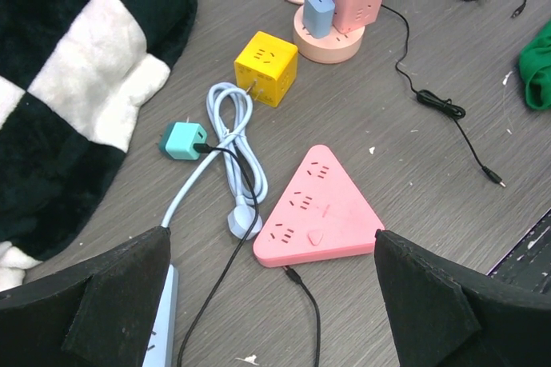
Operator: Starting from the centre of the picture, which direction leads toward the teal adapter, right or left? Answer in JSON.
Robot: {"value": "left"}
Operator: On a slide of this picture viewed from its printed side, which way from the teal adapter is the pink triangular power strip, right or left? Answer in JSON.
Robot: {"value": "right"}
